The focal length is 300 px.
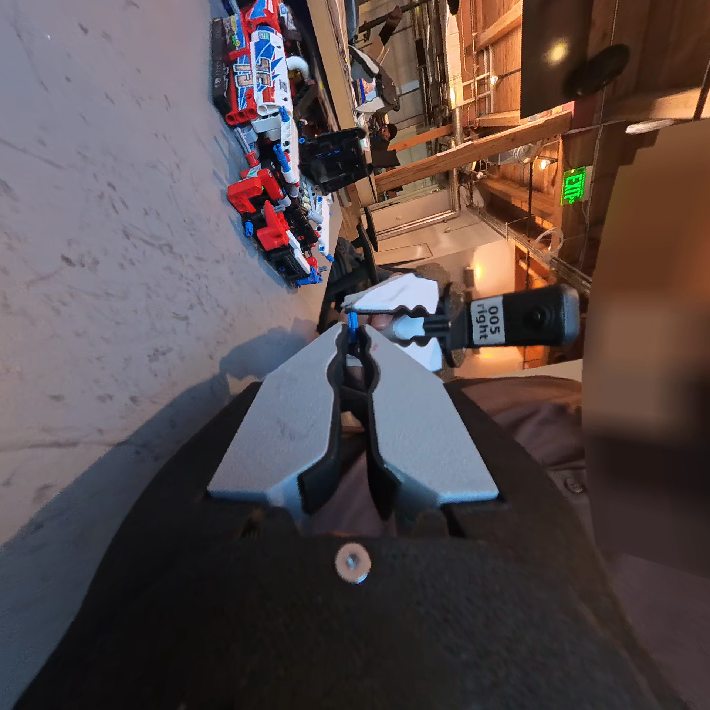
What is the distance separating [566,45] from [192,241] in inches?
182.03

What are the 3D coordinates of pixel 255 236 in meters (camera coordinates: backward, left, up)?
(-0.219, 0.073, 0.087)

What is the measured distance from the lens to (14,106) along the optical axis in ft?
0.287

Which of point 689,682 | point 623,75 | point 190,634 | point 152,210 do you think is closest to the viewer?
point 190,634

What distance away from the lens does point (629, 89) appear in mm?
2928

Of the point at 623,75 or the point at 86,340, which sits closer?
the point at 86,340

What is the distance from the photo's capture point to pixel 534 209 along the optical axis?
4510 millimetres

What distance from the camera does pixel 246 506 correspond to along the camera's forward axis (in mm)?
62

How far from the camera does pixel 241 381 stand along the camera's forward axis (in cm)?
16.6

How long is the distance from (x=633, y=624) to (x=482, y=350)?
442.5 centimetres

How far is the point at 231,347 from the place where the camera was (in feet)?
0.539

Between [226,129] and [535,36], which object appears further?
[535,36]

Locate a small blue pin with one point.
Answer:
[352,325]

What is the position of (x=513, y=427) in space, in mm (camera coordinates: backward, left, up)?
(-308, -164, -75)

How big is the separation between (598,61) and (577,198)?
1219 millimetres

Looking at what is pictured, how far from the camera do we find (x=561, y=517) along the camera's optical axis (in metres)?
0.060

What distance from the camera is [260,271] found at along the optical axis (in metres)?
0.220

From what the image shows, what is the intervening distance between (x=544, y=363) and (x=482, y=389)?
5055 millimetres
